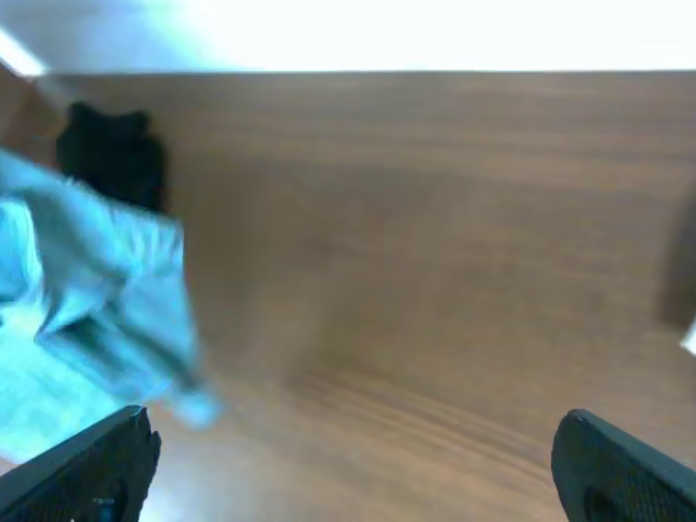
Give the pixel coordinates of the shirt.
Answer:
(25, 319)

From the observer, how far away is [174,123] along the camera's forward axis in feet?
2.38

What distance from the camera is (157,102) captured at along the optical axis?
2.520 ft

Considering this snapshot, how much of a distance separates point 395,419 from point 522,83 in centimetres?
39.3

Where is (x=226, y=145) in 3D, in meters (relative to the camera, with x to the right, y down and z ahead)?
(-0.169, -0.161, 0.661)

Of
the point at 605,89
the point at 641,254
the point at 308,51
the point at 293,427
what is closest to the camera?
the point at 641,254

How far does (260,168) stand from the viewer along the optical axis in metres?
0.62

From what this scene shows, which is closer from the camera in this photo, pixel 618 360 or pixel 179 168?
pixel 618 360

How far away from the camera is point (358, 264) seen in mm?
506

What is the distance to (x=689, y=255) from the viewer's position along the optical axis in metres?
0.40

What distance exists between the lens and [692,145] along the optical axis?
43.3cm

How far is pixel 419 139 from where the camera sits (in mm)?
547

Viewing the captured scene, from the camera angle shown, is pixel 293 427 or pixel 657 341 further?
pixel 293 427

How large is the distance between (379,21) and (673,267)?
1.322 feet

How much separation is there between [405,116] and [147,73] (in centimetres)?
50.6

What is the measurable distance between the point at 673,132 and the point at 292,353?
1.421 ft

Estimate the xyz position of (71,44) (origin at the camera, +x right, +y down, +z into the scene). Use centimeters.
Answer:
(-48.2, -37.9, 82.0)

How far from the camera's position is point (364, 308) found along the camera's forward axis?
48.2cm
